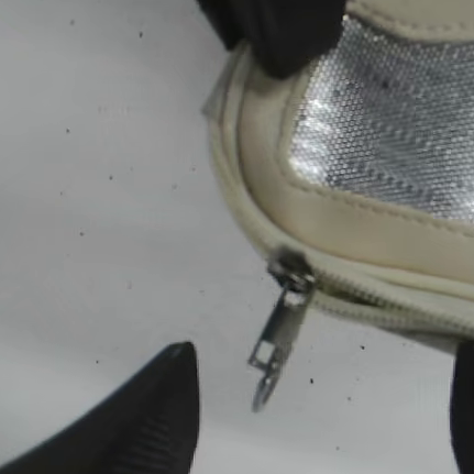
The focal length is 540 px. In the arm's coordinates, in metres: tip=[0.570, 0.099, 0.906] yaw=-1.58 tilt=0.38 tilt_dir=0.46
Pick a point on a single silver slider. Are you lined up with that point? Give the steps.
Single silver slider: pixel (290, 265)
Where the gripper would land: (366, 296)
Gap right in the picture ~ -0.006 m
Gap up in the picture ~ 0.026 m
Picture right, in the arm's axes = (cos(yaw), sin(yaw)) = (cos(-1.58), sin(-1.58)) = (-0.009, -1.000)
Picture up, in the arm's axes = (-sin(yaw), cos(yaw)) = (1.000, -0.009)
Move = gap right * picture right + gap up * picture up = -0.006 * (-0.009, -1.000) + 0.026 * (1.000, -0.009) = (0.026, 0.006) m
Target = tip + move = (0.570, 0.099) + (0.026, 0.006) = (0.596, 0.105) m
Length of the move = sqrt(0.026**2 + 0.006**2) = 0.027 m
Lined up (within 0.02 m)? 0.027 >= 0.02, so no
